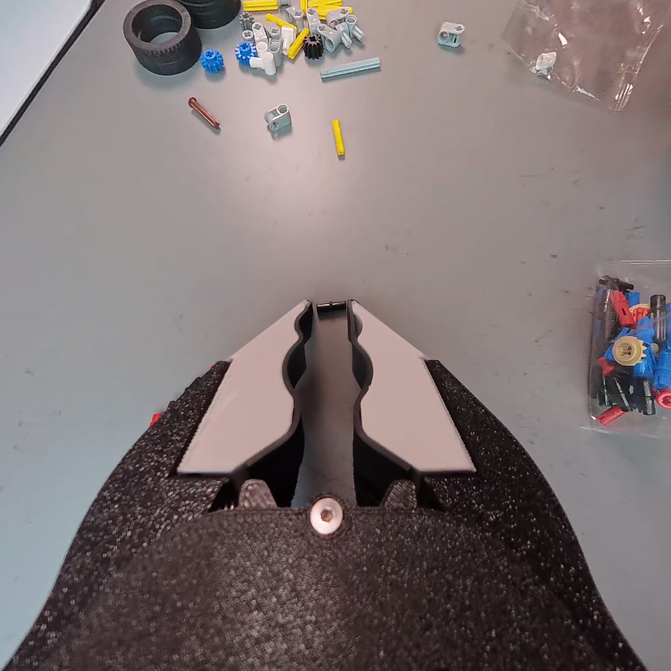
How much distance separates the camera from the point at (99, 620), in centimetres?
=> around 4.0 cm
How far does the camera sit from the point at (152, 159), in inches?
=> around 6.8 in
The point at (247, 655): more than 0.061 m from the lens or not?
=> nope
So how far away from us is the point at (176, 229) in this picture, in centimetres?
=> around 16.4 cm
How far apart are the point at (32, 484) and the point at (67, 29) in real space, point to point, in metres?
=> around 0.281 m
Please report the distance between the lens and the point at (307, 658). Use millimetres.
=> around 37 mm
